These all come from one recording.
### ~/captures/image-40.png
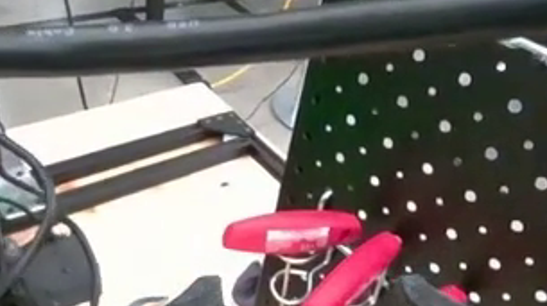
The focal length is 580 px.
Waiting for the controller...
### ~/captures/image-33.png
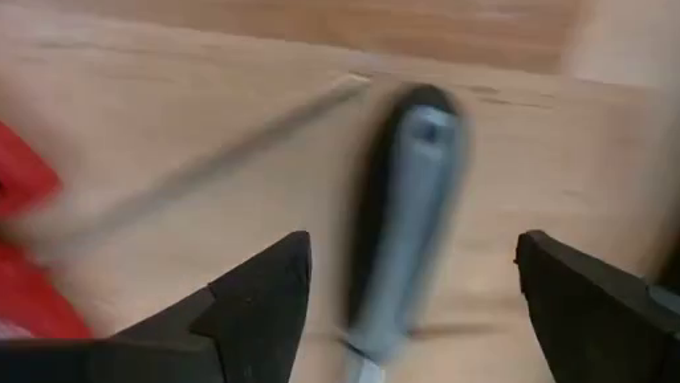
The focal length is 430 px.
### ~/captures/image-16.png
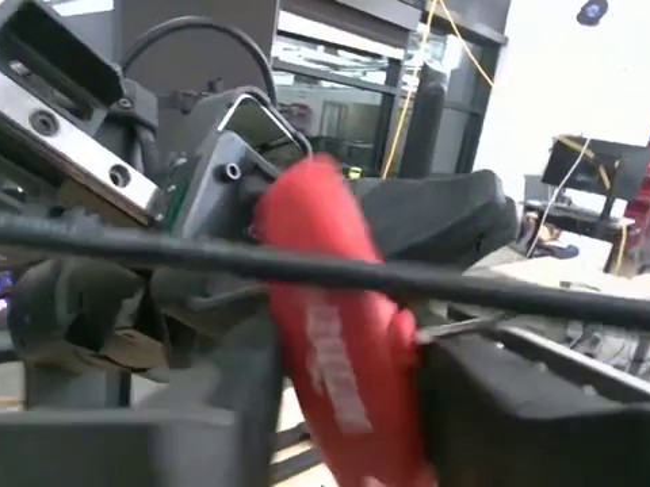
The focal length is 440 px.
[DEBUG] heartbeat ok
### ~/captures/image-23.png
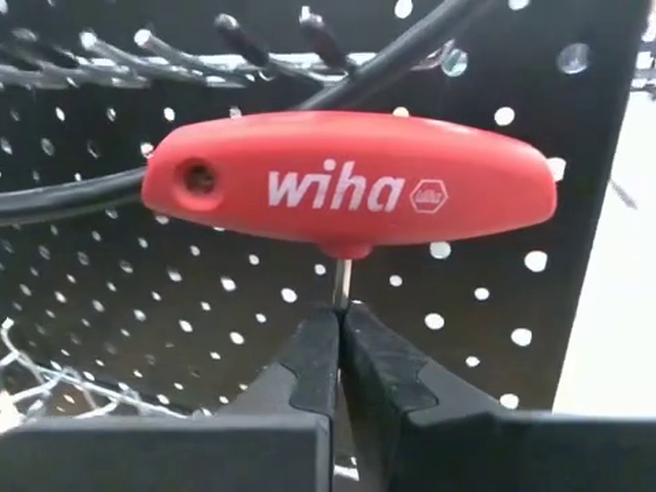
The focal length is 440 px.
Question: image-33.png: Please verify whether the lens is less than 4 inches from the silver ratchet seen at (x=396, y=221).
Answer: no

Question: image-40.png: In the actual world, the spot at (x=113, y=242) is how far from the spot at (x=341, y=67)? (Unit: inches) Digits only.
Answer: 16.2

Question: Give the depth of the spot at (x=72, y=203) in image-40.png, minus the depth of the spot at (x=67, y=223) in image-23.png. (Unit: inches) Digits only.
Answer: 18.2

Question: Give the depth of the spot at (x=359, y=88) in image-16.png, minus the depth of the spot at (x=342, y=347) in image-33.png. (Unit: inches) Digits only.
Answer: 148.6

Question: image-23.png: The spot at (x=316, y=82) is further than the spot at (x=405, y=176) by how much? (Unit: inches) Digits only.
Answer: 2.9

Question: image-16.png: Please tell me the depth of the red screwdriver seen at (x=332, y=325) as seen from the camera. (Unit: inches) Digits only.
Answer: 3.2

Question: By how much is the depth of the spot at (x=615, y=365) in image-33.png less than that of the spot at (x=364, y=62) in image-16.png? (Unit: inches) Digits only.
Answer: 154.0

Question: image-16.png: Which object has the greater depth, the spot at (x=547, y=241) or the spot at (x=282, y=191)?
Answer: spot at (x=547, y=241)

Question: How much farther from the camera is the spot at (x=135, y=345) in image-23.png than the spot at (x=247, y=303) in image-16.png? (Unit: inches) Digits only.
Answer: 5.4

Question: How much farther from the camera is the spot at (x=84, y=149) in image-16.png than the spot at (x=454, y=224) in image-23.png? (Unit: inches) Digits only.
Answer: 1.2

